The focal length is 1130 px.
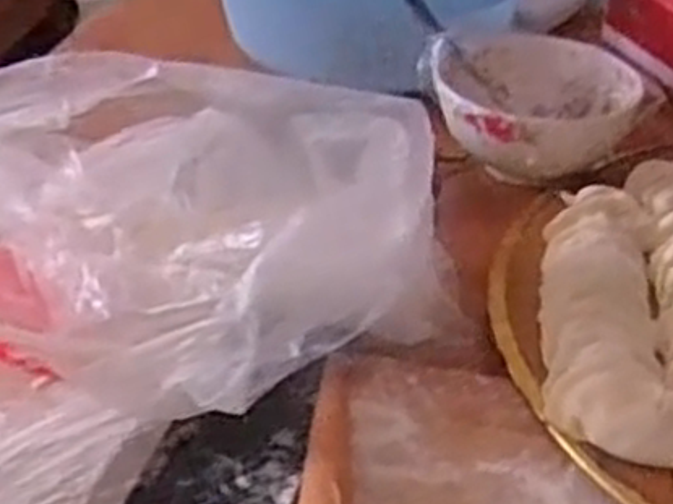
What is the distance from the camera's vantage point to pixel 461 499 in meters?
0.48

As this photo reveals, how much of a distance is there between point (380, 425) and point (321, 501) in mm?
75

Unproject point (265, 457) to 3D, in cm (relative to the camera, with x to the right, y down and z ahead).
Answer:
(-2.8, 8.7, 48.5)

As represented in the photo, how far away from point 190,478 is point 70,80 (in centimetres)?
21.1

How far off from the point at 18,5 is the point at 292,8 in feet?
4.82

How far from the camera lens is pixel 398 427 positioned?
512 millimetres

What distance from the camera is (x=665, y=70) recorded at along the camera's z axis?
0.84m

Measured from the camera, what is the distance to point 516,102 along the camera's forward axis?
2.542 ft

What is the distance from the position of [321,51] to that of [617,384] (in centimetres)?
43.9

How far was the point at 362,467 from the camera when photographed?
488mm

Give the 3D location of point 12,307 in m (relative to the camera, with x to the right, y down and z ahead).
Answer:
(-0.142, 0.026, 0.538)

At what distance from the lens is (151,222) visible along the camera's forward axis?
1.921 ft

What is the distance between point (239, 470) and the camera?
47.7cm

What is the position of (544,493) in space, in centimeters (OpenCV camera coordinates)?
(9.0, 10.5, 47.9)

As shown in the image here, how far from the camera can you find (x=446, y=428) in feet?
1.69

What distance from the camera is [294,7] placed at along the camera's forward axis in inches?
33.15

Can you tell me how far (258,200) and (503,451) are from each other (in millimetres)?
225

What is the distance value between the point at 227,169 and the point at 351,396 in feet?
0.59
